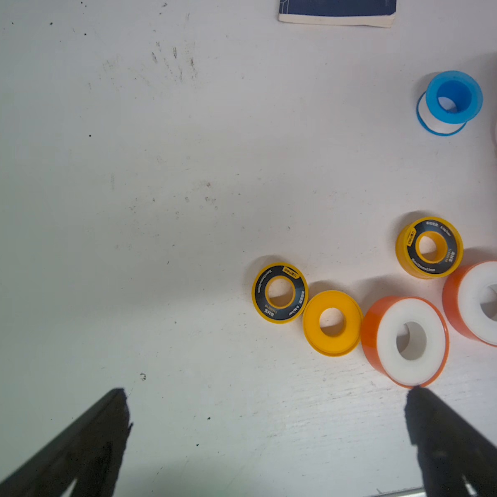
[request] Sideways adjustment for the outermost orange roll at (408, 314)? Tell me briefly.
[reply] 114 mm right.
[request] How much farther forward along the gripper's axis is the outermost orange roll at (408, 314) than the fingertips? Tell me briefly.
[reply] 126 mm.
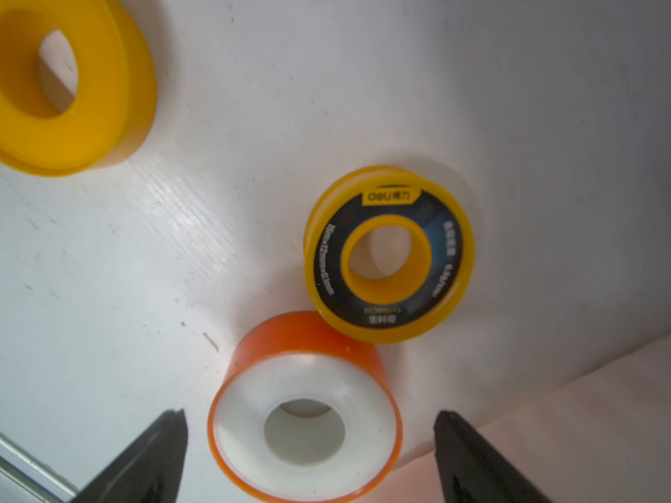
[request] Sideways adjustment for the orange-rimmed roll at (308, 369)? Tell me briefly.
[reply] 1 mm right.
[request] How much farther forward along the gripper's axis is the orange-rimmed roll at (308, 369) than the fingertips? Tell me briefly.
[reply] 12 mm.
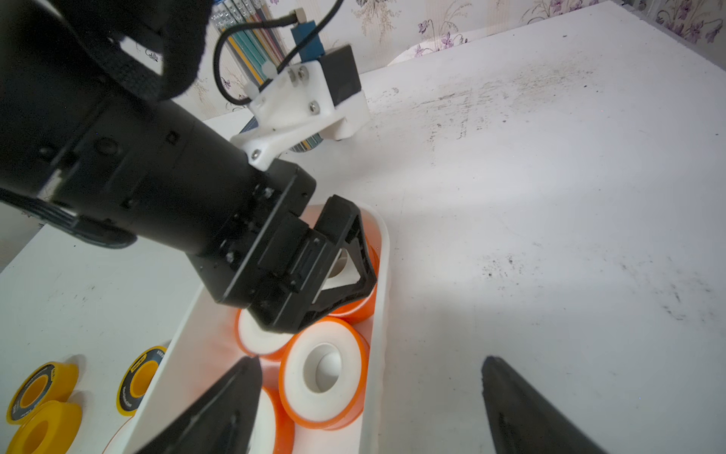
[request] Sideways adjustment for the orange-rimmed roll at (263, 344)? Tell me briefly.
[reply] 87 mm left.
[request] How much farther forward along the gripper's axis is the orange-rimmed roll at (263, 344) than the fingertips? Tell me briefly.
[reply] 86 mm.
